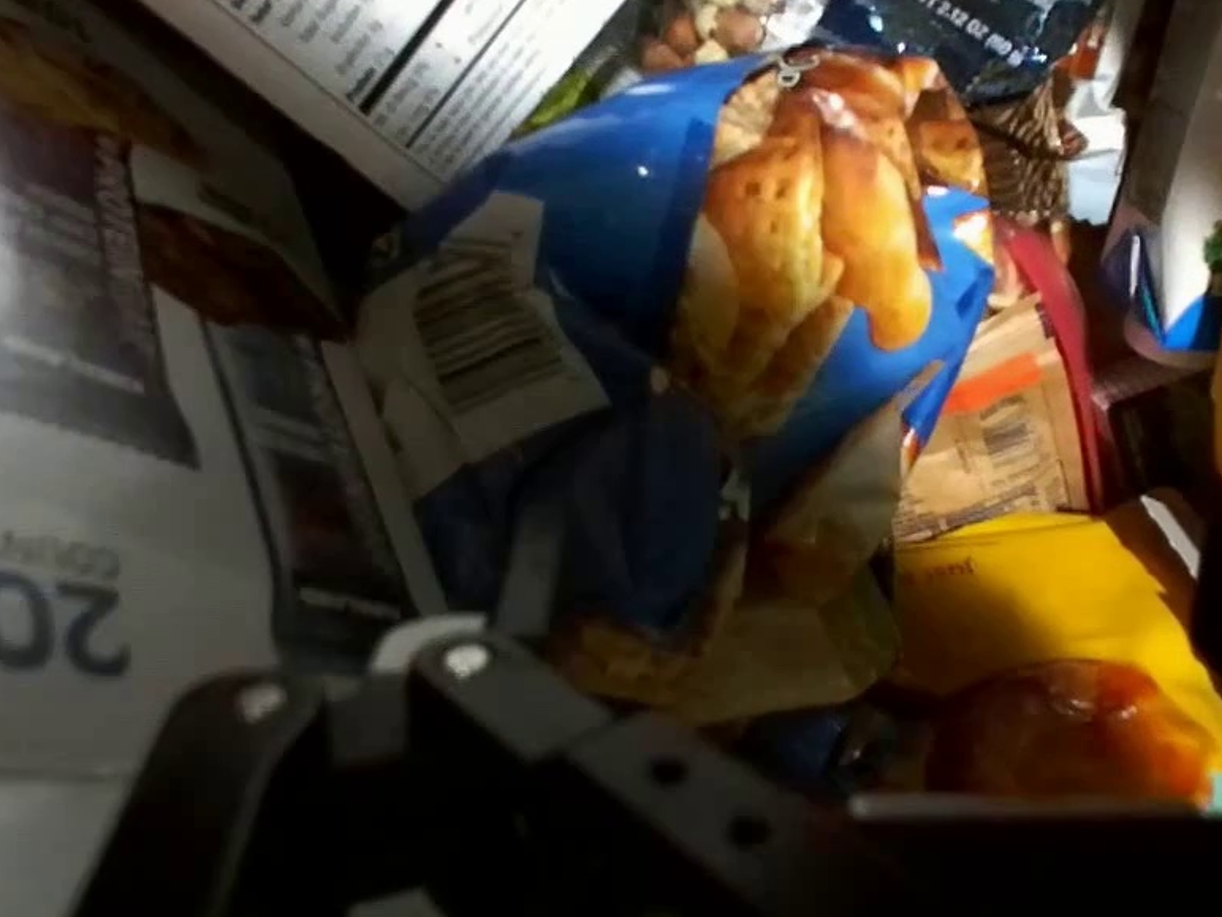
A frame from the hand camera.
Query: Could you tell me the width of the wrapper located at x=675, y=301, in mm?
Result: My estimate is 120 millimetres.
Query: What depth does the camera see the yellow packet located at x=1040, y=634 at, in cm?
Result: It's roughly 28.3 centimetres from the lens.
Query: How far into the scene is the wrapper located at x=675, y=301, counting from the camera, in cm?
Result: It's 21.2 centimetres away.
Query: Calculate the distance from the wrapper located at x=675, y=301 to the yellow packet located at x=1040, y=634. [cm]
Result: Estimated: 13.6 centimetres.
